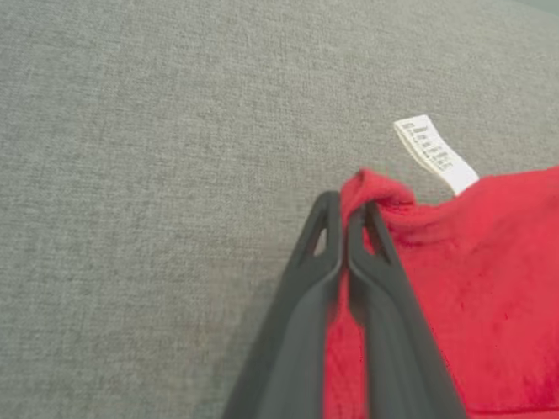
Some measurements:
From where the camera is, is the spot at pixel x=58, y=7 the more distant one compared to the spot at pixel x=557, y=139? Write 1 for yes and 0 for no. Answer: 0
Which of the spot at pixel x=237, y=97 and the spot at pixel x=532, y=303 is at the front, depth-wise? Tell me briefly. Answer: The nearer one is the spot at pixel x=532, y=303.
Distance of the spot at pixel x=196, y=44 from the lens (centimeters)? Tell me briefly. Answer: Around 19.0 centimetres.
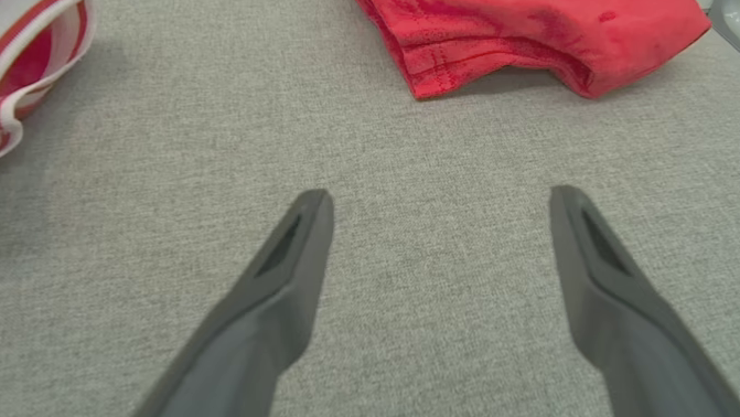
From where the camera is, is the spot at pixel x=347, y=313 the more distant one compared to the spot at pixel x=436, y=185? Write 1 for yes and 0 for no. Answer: 0
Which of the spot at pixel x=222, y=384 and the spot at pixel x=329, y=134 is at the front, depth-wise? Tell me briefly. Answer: The nearer one is the spot at pixel x=222, y=384.
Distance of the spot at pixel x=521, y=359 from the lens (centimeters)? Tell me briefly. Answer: Around 17.3 centimetres.
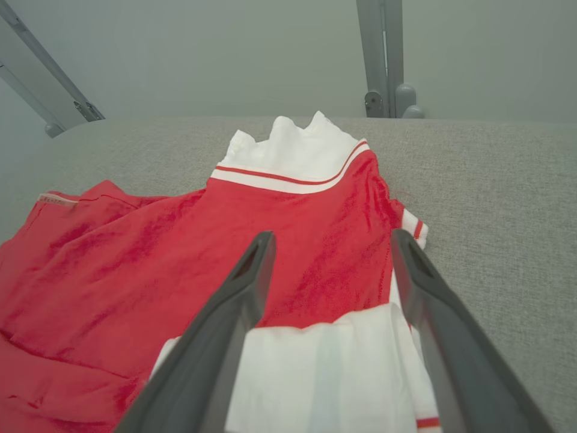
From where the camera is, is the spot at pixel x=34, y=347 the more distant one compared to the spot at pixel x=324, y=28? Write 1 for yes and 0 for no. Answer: 0
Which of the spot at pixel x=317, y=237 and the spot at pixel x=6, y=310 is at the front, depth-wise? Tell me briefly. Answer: The nearer one is the spot at pixel x=317, y=237.
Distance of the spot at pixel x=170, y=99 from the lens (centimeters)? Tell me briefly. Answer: Around 77.9 centimetres.
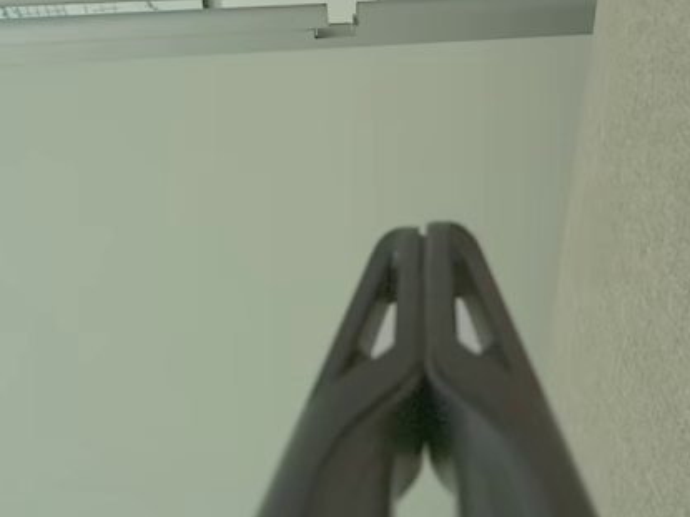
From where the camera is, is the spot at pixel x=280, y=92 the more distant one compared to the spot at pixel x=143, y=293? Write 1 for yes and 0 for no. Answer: 0
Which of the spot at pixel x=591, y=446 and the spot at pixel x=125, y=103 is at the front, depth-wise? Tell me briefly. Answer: The nearer one is the spot at pixel x=591, y=446.
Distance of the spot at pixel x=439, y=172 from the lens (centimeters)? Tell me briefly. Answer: Around 73.1 centimetres.
